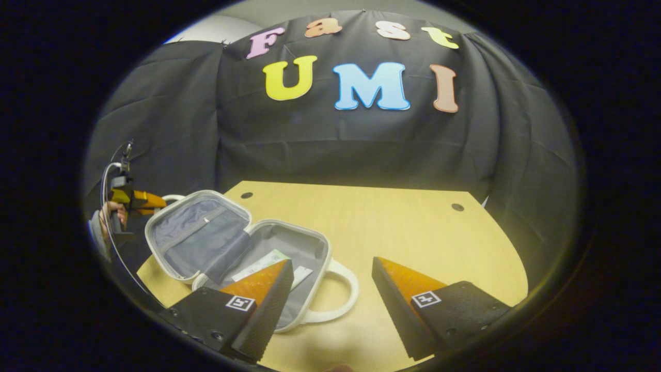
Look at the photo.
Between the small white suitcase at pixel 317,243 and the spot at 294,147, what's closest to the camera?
The small white suitcase at pixel 317,243 is closer.
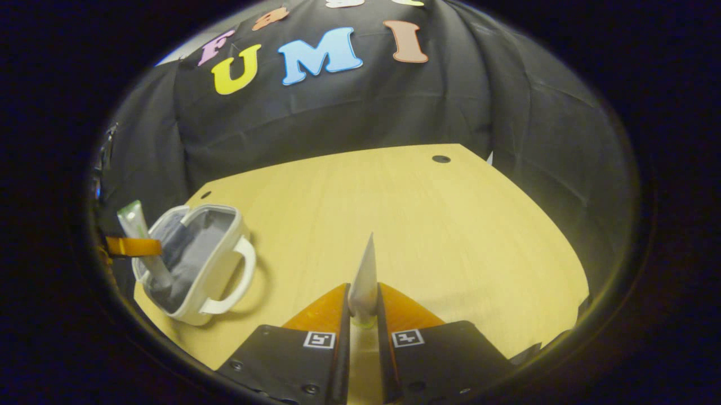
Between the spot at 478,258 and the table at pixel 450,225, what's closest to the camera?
The spot at 478,258 is closer.
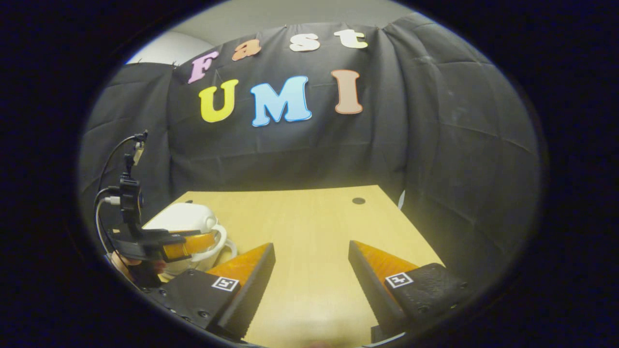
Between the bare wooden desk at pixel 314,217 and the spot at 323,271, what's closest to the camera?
The spot at 323,271 is closer.
